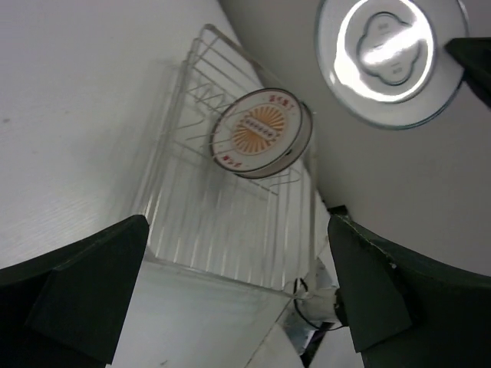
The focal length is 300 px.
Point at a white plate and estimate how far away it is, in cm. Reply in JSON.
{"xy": [258, 129], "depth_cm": 53.3}
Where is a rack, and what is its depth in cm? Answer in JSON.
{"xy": [229, 228], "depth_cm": 54.9}
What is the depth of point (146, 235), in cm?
15.3
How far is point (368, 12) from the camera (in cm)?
31.0
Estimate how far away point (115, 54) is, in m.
0.481
